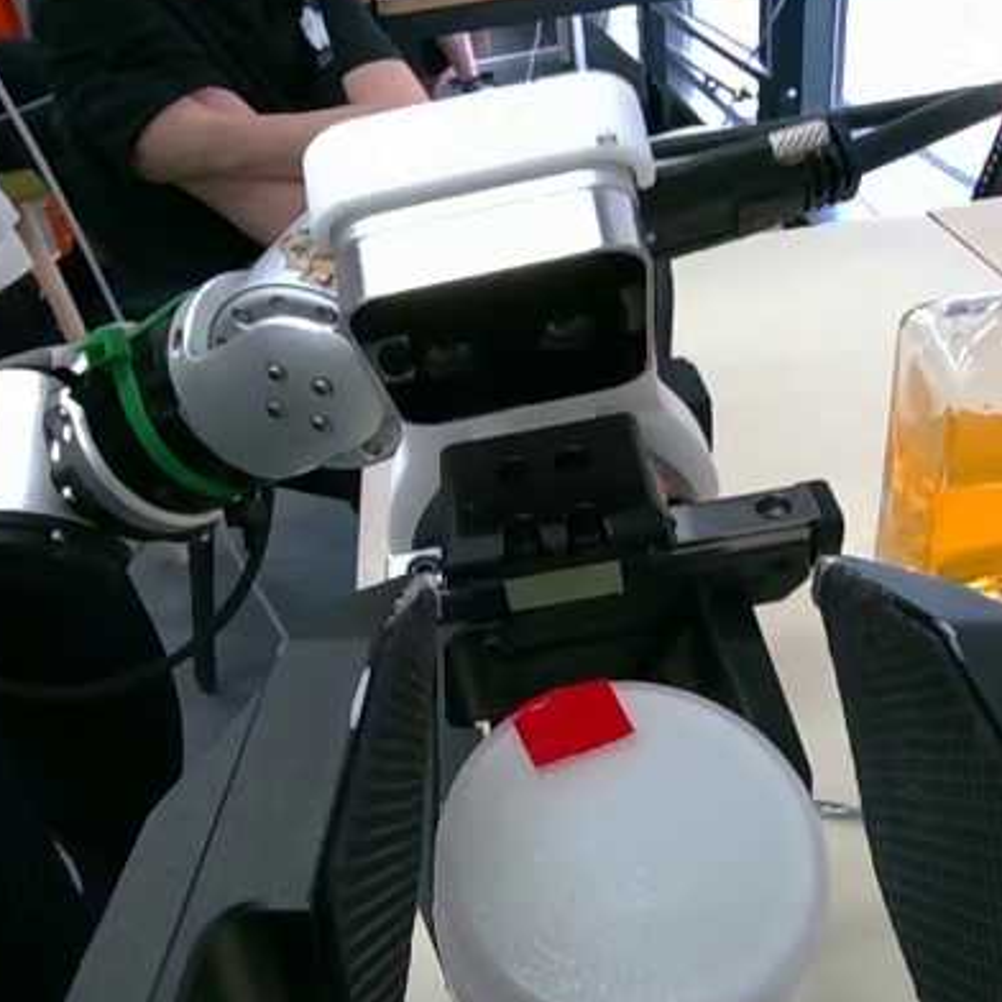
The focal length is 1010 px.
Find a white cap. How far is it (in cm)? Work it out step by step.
Position in the image: (632, 903)
Opposite edges: (435, 911), (826, 911)
Span in pixels = 826 - 435 = 391 px
Physical span ≈ 3.6 cm
Depth = focal length * physical span / span in pixels = 1010 * 3.6 / 391 = 9.3 cm
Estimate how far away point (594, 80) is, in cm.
12.8
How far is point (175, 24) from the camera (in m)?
0.968
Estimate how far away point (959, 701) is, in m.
0.071
